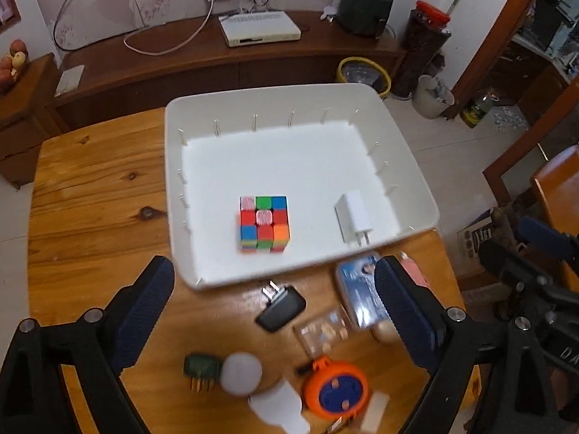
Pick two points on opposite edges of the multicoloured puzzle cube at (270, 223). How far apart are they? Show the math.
Real size ≈ 5.2 cm
Endpoints: (240, 224), (288, 223)
Size in the image = √((288 - 240)² + (224 - 223)²) = 48 px
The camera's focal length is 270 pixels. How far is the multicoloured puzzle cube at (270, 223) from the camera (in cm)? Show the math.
Distance = focal length · real size / size in the image = 270 · 5.2 / 48 = 29.2 cm
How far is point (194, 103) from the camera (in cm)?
33.7
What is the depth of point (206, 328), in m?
0.279
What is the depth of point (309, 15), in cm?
117.7
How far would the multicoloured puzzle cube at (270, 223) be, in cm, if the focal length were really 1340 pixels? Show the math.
Distance = focal length · real size / size in the image = 1340 · 5.2 / 48 = 145.2 cm
